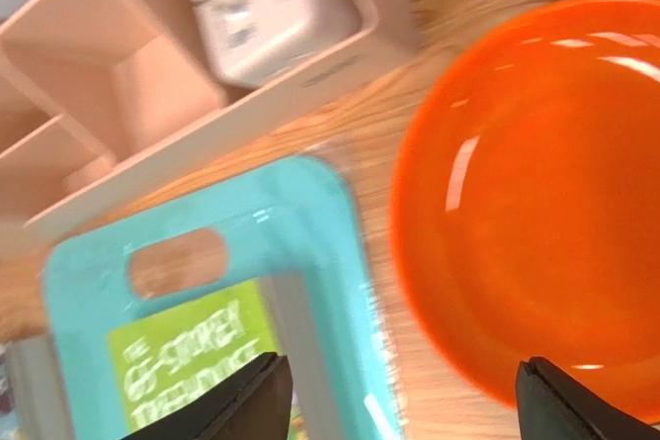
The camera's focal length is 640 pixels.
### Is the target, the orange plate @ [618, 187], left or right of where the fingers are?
right

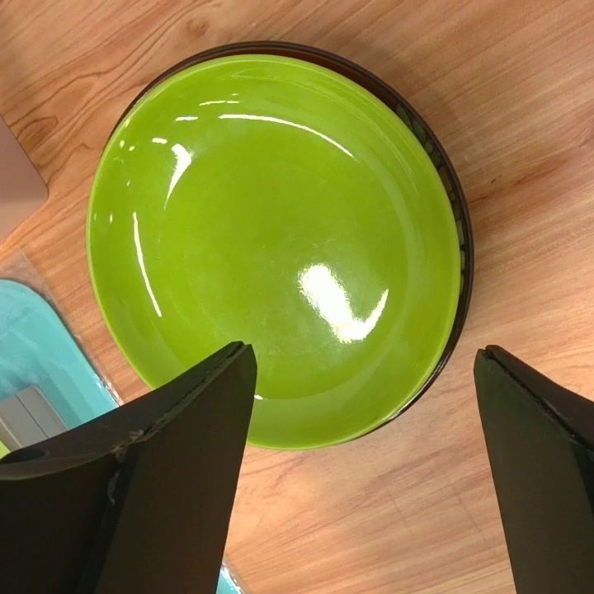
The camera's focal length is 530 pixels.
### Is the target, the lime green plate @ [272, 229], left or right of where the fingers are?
left

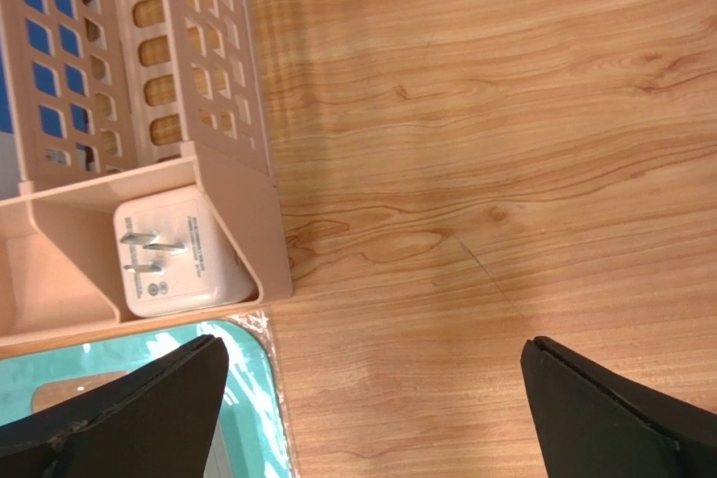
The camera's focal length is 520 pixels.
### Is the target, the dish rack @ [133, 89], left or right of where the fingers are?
left

